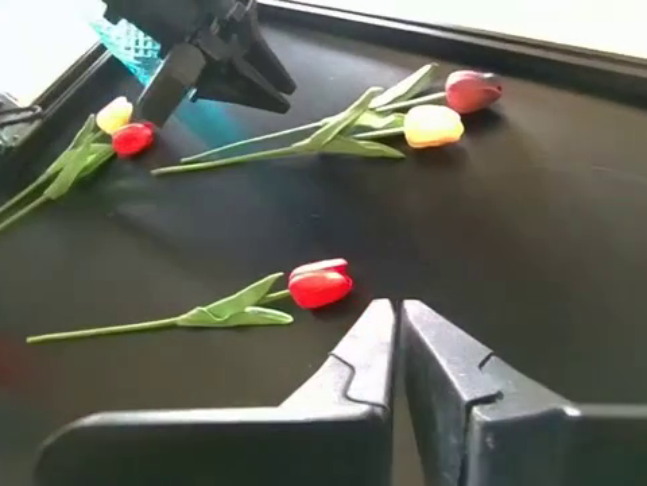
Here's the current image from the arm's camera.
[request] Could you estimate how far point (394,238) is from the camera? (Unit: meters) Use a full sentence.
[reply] The depth of point (394,238) is 0.344 meters.
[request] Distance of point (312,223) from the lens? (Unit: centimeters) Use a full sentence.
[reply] From the lens, point (312,223) is about 38.4 centimeters away.
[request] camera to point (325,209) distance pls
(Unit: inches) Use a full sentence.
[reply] In this image, the depth of point (325,209) is roughly 15.1 inches.
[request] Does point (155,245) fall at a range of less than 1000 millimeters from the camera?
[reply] yes
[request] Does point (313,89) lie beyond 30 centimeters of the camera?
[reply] yes
